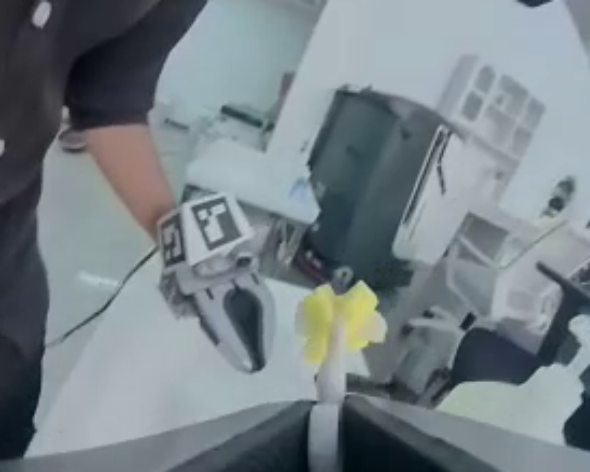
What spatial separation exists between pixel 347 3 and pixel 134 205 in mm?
1795

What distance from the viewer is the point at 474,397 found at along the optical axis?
0.20 meters

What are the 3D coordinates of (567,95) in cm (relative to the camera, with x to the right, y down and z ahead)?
(272.1, -145.2, 248.2)

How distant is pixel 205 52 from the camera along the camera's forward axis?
3.40 meters

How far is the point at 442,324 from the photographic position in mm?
1583

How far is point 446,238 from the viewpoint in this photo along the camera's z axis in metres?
2.55

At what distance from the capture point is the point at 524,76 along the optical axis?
7.845ft

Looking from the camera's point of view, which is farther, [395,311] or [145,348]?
[395,311]

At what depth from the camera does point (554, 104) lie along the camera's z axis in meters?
2.51

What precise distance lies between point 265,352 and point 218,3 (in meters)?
4.19

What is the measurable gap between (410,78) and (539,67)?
1384 mm

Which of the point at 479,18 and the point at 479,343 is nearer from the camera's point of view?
the point at 479,343

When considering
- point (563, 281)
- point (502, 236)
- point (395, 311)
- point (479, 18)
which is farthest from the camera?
point (502, 236)

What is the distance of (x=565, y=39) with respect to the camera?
88.75 inches

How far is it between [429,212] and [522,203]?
6.629ft

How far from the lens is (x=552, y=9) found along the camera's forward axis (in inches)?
84.20

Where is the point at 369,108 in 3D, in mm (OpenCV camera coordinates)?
(366, -646, 1551)

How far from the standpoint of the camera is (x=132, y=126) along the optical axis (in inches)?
14.74

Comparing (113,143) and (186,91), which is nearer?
(113,143)

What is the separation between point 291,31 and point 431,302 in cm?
341.1

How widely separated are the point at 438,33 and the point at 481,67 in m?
0.48

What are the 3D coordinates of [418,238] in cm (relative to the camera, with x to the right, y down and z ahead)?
(70.6, 1.2, 177.2)

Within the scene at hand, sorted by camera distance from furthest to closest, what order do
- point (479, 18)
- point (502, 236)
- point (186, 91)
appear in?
point (186, 91), point (502, 236), point (479, 18)
